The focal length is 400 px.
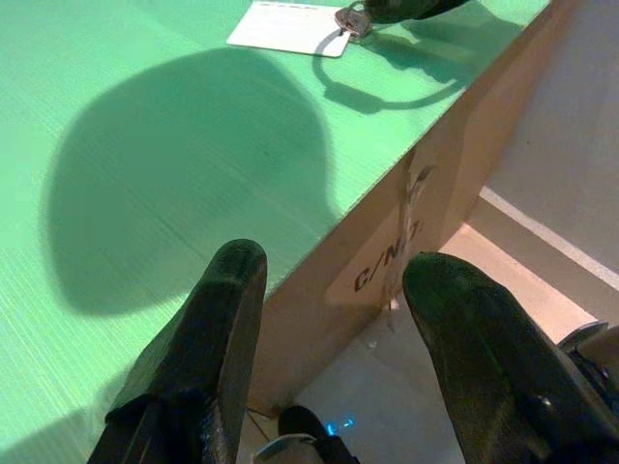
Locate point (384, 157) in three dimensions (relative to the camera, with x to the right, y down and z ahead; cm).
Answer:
(3.7, -4.0, 20.8)

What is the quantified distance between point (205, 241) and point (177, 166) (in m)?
0.050

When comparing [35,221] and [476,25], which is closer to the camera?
[35,221]

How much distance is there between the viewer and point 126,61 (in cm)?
25.2

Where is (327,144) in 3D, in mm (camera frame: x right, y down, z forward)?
(7, -46, 208)

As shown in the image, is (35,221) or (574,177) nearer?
(35,221)

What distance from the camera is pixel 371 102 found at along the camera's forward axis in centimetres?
22.3

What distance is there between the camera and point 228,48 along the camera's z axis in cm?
24.9

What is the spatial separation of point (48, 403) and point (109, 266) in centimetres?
5.9

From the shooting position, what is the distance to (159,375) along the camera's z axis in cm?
6.0

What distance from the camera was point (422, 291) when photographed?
9.4 centimetres

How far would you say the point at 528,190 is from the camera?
61.0 centimetres

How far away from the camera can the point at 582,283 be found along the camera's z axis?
661 mm

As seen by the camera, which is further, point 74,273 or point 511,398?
point 74,273

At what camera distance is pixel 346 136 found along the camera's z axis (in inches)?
8.32

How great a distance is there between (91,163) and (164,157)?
41mm

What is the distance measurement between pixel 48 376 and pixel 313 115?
173mm

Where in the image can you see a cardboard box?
(406, 233)
